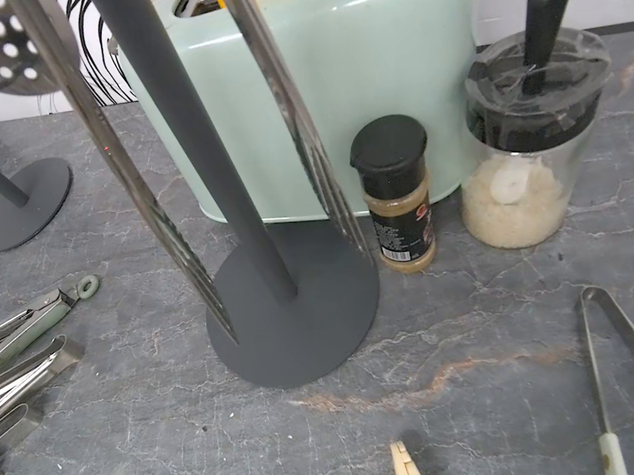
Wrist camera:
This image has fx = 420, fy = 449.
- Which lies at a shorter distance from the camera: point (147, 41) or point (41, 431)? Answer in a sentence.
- Comparing point (147, 41) with point (41, 431), the nearer to the camera is point (147, 41).
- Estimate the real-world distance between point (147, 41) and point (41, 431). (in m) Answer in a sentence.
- A straight line from point (147, 41) to point (41, 431) would be 0.319 metres long.
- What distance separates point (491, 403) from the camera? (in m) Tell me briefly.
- Point (491, 403) appears at a camera distance of 0.257 metres.
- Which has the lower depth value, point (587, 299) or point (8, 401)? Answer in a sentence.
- Between point (587, 299) and point (8, 401), the one that comes first in depth is point (587, 299).
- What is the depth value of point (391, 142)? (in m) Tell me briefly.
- The distance between the lens and point (391, 142) is 0.244 metres.
